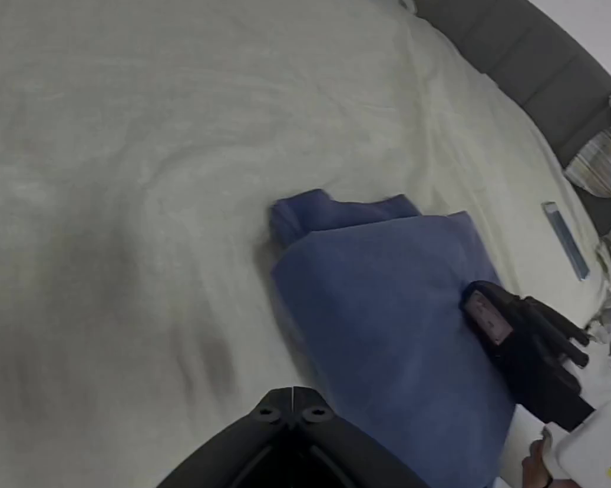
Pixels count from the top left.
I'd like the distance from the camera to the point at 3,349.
10.9cm.
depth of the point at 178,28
28.5cm.
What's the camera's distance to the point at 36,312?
12.6cm.
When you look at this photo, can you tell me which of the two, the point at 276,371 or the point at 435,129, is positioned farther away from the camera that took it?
The point at 435,129.
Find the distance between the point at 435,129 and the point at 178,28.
34.6cm.
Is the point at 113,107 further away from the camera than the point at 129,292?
Yes.
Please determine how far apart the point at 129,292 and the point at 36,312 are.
5.0cm.
